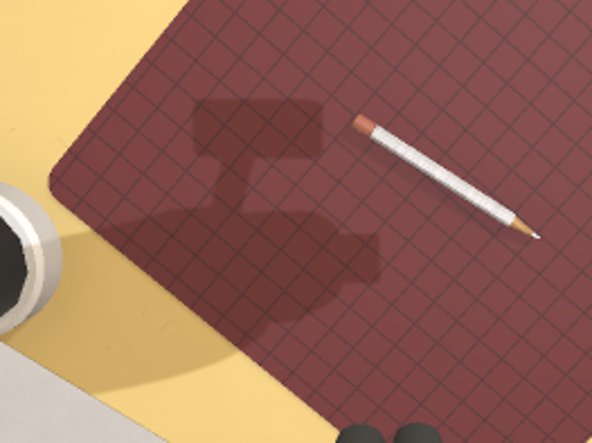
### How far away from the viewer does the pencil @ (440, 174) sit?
approx. 37.8 cm

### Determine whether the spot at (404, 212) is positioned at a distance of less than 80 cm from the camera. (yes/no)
yes

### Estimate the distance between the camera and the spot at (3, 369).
approx. 137.9 cm

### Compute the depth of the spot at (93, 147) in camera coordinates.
approx. 42.4 cm

